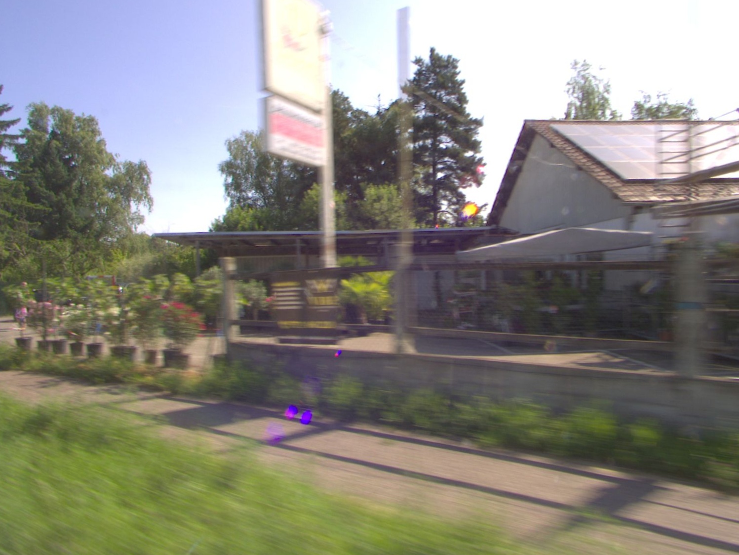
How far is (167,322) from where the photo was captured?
29.2 ft

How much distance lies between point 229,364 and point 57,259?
26.4 meters

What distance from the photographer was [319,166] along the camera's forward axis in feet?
22.8

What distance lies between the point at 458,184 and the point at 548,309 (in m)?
23.2

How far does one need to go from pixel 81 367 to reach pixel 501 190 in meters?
21.2

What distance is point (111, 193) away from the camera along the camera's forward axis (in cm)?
5208

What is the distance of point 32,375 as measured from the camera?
8807mm

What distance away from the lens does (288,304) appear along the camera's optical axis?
7.00 m

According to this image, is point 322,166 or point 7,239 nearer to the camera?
point 322,166

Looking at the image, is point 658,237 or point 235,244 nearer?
point 658,237

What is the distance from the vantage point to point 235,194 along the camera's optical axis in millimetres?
47901

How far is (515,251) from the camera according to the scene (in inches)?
472

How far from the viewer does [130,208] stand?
2042 inches

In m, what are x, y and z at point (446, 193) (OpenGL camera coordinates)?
(6.54, 6.80, -41.13)

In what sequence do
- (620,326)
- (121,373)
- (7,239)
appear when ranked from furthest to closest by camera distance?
(7,239)
(620,326)
(121,373)

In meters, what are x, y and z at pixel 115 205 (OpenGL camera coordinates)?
(-24.78, 6.72, -48.26)

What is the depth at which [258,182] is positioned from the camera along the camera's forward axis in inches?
1840

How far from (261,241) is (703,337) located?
18307 millimetres

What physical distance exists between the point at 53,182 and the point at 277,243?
33970 millimetres

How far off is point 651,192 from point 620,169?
1.83 meters

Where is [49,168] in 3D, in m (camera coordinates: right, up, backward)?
(-27.97, 9.15, -43.36)

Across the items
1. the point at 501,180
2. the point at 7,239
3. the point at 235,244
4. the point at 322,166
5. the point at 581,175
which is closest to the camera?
the point at 322,166

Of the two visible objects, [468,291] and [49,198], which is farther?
[49,198]
